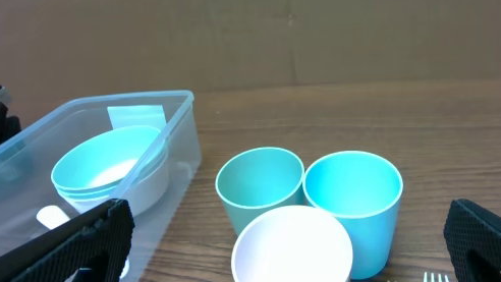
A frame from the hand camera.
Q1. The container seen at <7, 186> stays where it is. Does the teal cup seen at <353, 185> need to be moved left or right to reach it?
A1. left

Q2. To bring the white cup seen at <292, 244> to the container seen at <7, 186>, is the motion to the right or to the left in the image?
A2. left

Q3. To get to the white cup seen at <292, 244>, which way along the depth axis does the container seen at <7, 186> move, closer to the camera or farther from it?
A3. closer

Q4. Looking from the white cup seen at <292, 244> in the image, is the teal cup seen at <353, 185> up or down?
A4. up

